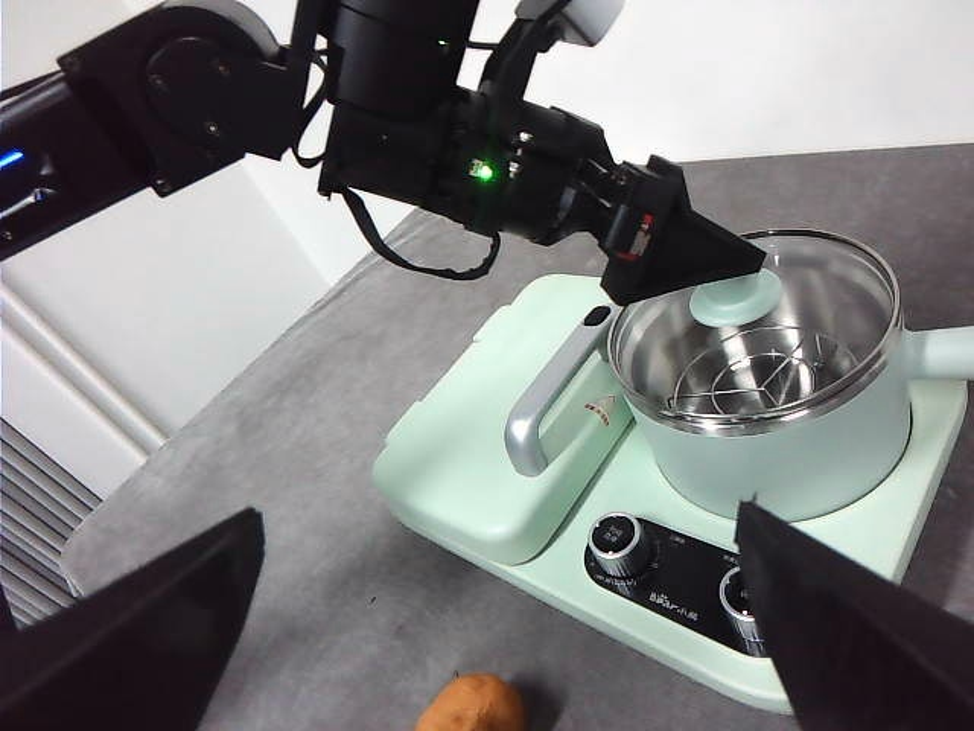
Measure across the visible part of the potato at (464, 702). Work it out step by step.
Real size ≈ 5.3 cm
Opposite edges: (432, 702), (521, 702)
Size in the image = 521 − 432 = 89 px
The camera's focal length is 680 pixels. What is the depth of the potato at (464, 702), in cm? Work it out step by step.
Distance from the camera = focal length × real size ÷ size in the image = 680 × 5.3 ÷ 89 = 40.5 cm
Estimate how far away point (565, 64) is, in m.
0.871
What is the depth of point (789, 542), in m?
0.104
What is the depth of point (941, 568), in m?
0.389
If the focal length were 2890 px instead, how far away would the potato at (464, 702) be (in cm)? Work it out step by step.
Distance from the camera = focal length × real size ÷ size in the image = 2890 × 5.3 ÷ 89 = 172.1 cm
